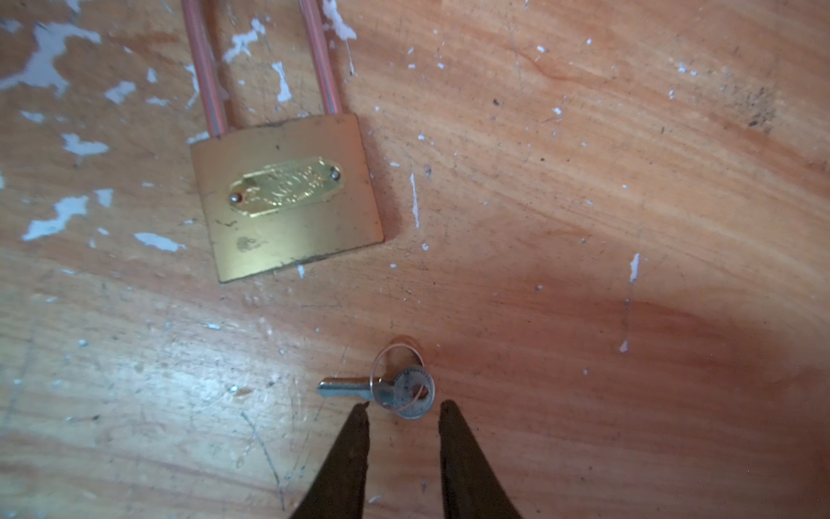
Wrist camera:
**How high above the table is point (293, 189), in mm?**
approximately 16 millimeters

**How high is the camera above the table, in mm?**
approximately 117 millimeters

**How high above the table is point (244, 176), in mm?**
approximately 16 millimeters

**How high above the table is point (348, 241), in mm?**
approximately 15 millimeters

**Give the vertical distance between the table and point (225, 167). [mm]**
approximately 15 millimeters

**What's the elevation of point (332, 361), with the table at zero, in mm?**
approximately 0 millimeters

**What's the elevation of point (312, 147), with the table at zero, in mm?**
approximately 16 millimeters

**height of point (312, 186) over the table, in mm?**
approximately 16 millimeters

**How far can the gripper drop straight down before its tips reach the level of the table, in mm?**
approximately 21 millimeters

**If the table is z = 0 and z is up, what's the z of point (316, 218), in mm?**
approximately 16 millimeters

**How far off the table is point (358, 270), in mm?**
approximately 0 millimeters

